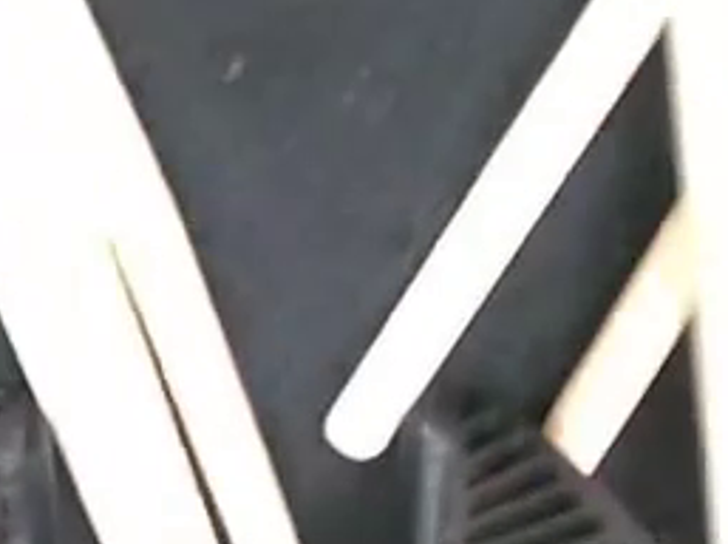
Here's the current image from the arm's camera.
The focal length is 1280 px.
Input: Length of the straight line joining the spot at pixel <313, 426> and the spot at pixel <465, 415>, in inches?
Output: 0.5 in
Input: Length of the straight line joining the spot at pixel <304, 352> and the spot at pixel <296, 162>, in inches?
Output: 0.7 in
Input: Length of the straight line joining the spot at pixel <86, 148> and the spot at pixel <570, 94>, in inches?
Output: 1.5 in
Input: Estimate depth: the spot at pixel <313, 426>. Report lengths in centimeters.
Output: 11.9 cm
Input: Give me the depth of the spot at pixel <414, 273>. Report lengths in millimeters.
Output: 111 mm
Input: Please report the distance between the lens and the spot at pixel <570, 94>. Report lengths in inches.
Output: 4.1 in
